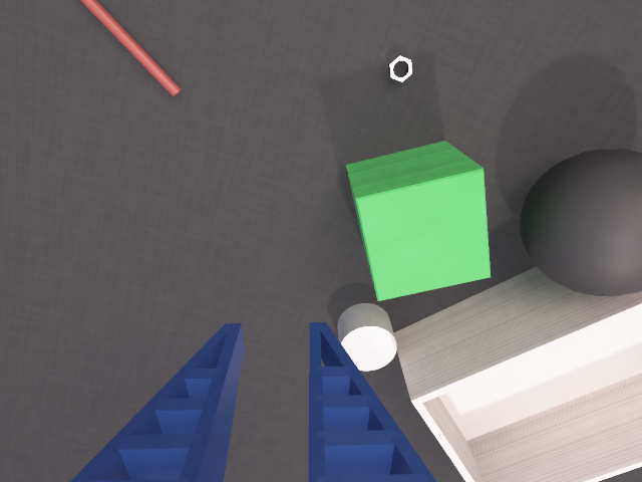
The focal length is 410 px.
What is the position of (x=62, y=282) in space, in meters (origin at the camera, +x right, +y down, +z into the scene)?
(-0.146, 0.024, 0.230)

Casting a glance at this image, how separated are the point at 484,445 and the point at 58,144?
1.041 ft

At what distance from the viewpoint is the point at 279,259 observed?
226 mm

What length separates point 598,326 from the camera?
0.186 m

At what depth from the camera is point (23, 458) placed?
293 millimetres

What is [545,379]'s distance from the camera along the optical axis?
0.875 ft

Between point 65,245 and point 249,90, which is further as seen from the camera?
point 65,245

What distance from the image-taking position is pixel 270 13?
174 millimetres

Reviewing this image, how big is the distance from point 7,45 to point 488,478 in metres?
0.354

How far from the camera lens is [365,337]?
8.84 inches

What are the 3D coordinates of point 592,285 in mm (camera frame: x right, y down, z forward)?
(114, 19, 170)

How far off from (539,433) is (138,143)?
30.0 centimetres

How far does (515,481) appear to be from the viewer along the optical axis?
0.254m

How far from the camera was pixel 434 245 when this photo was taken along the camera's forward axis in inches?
6.63

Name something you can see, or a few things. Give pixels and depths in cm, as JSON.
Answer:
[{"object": "nut", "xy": [407, 71], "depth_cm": 18.1}, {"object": "cylinder", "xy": [367, 335], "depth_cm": 22.4}, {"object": "block", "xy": [421, 219], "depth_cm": 16.3}, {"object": "bin", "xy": [538, 398], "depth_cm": 27.4}, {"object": "ball", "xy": [588, 222], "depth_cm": 16.0}]

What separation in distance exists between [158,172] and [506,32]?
174 mm

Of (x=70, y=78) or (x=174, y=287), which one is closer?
(x=70, y=78)

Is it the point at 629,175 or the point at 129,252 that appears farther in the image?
the point at 129,252
